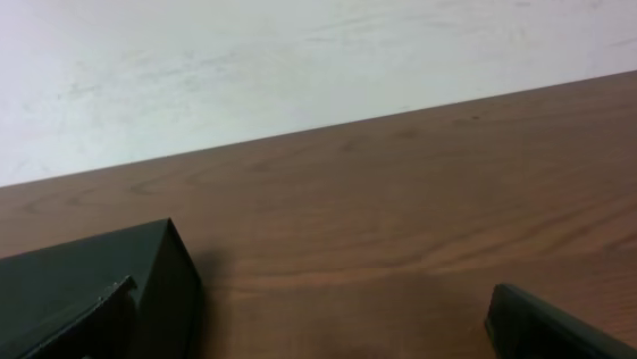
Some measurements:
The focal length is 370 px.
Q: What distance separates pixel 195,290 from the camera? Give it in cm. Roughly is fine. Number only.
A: 34
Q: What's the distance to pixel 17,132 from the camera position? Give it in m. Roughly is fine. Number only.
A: 0.63
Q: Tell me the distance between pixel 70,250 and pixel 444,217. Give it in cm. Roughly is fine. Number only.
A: 34
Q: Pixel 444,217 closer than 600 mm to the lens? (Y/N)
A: Y
